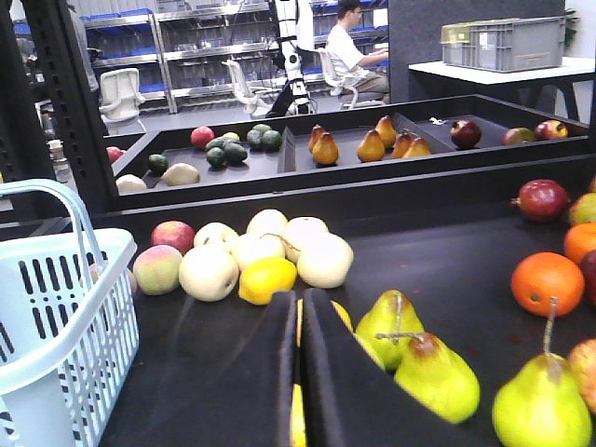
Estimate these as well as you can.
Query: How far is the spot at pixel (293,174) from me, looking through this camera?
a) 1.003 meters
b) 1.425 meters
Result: a)
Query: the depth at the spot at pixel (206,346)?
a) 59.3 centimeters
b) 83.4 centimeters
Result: a)
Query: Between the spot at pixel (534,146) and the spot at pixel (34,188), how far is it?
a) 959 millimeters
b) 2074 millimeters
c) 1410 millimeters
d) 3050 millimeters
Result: a)
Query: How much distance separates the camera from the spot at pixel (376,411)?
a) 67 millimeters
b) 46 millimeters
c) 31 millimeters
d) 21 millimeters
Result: a)
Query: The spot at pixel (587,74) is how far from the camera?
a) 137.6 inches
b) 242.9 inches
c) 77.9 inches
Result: c)
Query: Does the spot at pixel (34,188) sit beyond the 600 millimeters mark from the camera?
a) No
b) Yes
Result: a)
